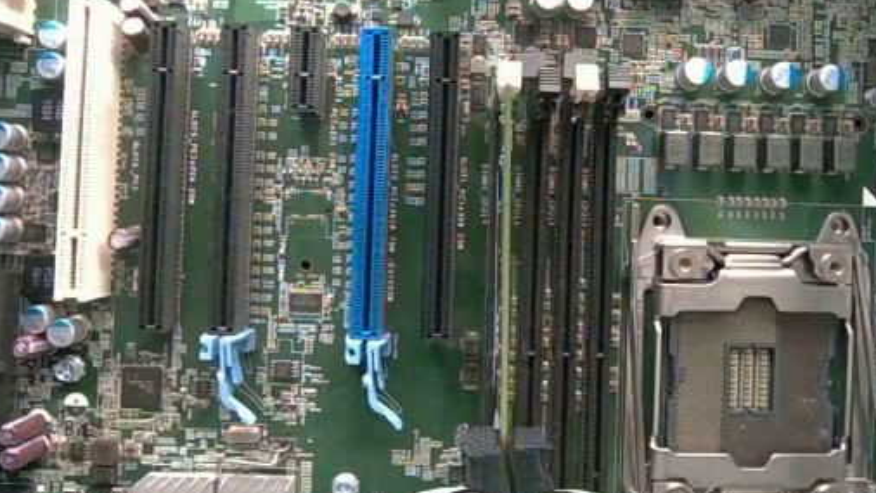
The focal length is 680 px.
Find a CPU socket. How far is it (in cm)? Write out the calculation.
Pixel: (748, 369)
Edge pixels: (625, 376), (868, 376)
Size in the image = 868 − 625 = 243 px
Real size ≈ 7.6 cm
Distance from the camera = focal length × real size / size in the image = 680 × 7.6 / 243 = 21.3 cm
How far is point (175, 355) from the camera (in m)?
0.202
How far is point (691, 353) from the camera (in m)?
0.205
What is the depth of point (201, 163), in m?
0.204
